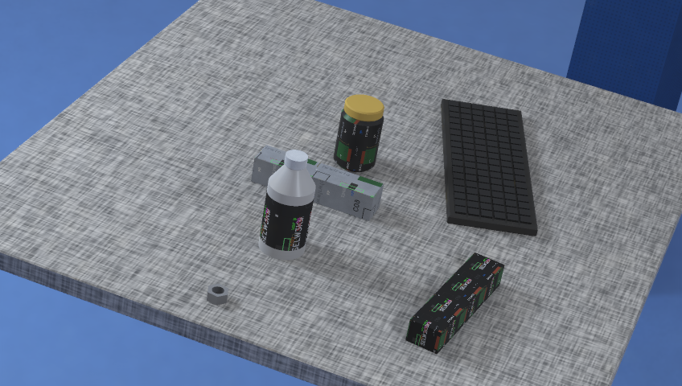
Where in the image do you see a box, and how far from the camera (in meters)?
(454, 303), 2.156 meters

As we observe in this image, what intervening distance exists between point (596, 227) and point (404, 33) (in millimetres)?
620

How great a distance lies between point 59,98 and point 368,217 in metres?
2.042

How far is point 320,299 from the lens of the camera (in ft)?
7.144

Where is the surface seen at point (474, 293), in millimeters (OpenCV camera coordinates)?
(175, 132, 2182)

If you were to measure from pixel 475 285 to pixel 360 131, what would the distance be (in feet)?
1.133

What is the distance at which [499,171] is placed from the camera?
2505mm

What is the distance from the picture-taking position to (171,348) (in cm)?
342.9

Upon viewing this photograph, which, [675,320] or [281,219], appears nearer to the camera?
[281,219]

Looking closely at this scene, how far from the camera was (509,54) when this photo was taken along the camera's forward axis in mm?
4872

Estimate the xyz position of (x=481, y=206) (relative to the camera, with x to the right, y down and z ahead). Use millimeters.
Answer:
(202, 19, 2410)

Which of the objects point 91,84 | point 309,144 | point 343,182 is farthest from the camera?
point 91,84

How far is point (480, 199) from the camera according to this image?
7.958 ft

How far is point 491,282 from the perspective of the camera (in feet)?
7.307

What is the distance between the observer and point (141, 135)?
246.3cm

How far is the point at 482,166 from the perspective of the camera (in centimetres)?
250.9

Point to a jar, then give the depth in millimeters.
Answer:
[359,133], 2429 millimeters

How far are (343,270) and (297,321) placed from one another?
14.2 cm

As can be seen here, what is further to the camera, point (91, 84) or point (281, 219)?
point (91, 84)
